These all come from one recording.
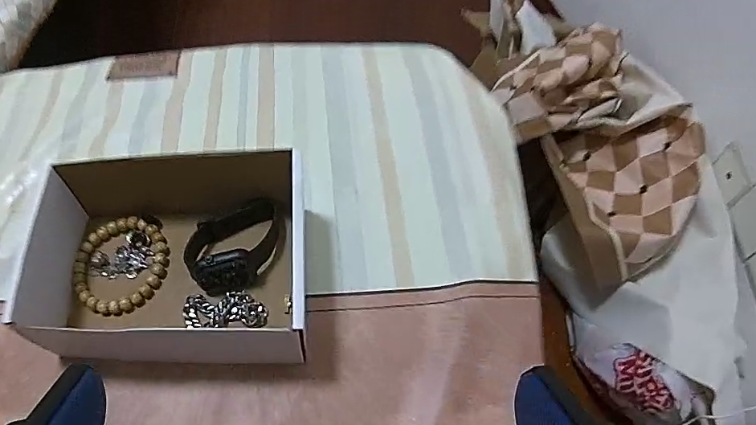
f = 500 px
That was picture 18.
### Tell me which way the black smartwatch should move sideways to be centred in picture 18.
right

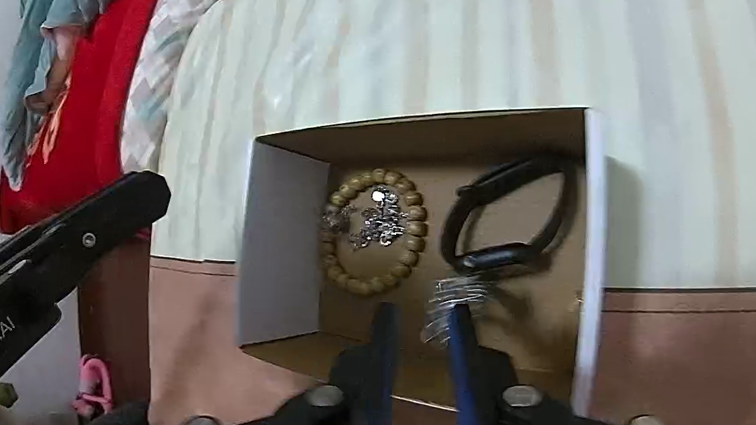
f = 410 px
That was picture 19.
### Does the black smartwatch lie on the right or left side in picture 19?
right

